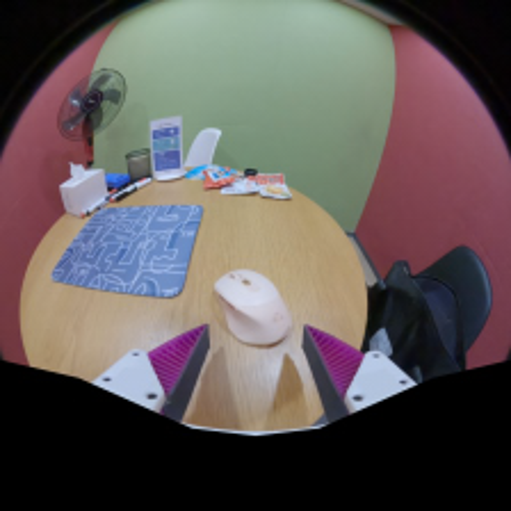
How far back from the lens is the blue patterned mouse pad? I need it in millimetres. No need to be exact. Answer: Roughly 300 millimetres from the viewpoint.
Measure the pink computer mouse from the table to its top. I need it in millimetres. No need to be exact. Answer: It's 41 millimetres tall.
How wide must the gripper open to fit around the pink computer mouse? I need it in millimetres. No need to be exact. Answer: About 69 millimetres across.
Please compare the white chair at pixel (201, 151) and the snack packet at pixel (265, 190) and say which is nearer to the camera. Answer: The snack packet is in front.
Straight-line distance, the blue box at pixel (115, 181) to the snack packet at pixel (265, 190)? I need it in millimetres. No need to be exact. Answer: Somewhere around 451 millimetres.
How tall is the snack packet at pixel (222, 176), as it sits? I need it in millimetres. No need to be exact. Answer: It stands 35 millimetres high.
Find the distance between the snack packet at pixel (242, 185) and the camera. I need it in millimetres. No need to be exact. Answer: That's 523 millimetres.
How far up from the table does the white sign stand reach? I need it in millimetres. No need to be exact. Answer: It's 183 millimetres tall.
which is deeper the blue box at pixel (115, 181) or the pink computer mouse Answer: The blue box, by depth.
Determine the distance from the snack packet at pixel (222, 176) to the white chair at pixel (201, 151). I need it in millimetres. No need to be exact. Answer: Approximately 545 millimetres.
